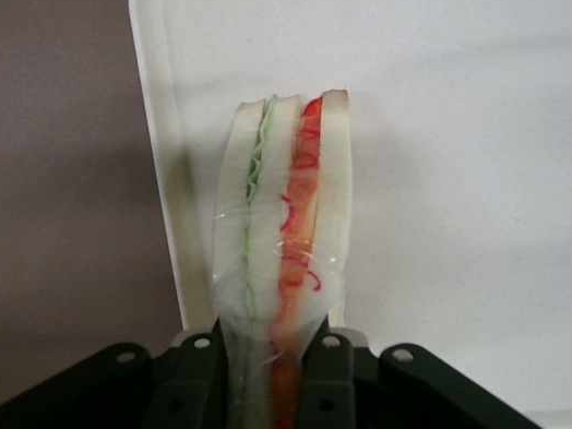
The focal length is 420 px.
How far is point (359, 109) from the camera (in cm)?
19.5
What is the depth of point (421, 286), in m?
0.207
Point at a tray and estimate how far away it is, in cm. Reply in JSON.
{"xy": [483, 69], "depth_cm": 19.1}
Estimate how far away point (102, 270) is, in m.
0.215
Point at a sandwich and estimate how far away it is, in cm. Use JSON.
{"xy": [279, 233], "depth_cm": 13.6}
